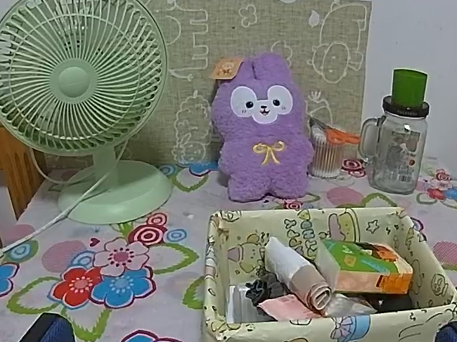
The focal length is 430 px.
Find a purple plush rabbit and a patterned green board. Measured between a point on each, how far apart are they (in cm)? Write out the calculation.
Purple plush rabbit: pixel (262, 128), depth ≈ 60.9 cm
Patterned green board: pixel (261, 34), depth ≈ 65.6 cm
Gap in the image plane ≈ 16.2 cm
Depth gap = 65.6 - 60.9 = 4.7 cm
Straight-line distance = √(gap in the image plane² + depth gap²) = √(16.2² + 4.7²) = 16.9 cm
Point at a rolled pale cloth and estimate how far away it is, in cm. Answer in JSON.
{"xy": [296, 269], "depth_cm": 36.5}
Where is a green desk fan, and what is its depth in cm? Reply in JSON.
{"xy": [78, 83], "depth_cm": 43.4}
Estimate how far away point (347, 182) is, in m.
0.685
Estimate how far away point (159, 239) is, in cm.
54.7
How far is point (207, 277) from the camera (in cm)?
32.9
